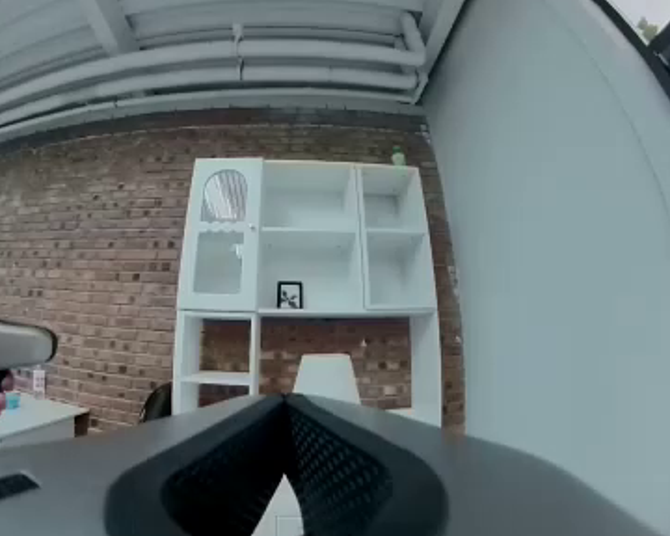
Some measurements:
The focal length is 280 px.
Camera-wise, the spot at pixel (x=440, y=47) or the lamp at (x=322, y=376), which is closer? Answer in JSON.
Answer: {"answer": "lamp at (x=322, y=376)"}
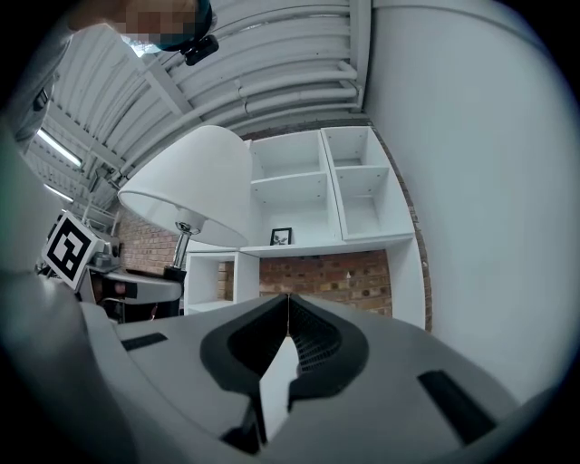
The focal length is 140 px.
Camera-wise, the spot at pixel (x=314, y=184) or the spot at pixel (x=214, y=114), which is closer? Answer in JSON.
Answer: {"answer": "spot at pixel (x=314, y=184)"}
